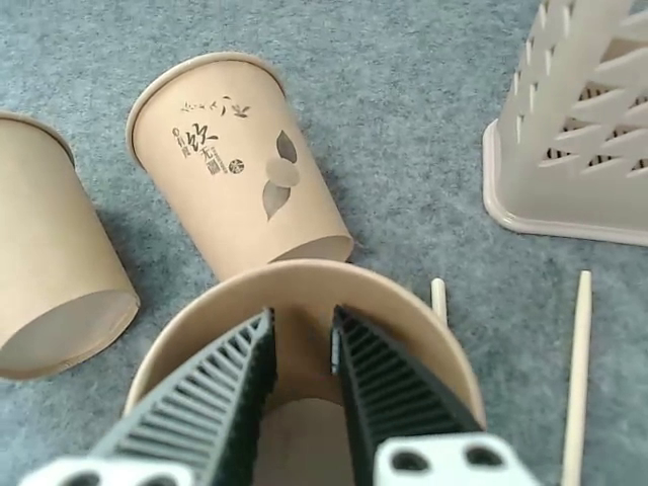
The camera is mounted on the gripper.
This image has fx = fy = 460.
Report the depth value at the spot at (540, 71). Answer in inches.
6.6in

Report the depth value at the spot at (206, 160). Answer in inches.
6.6in

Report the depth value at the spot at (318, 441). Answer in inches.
6.5in

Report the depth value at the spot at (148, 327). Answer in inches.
8.1in

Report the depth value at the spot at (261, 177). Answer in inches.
6.5in

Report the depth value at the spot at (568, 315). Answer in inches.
7.8in

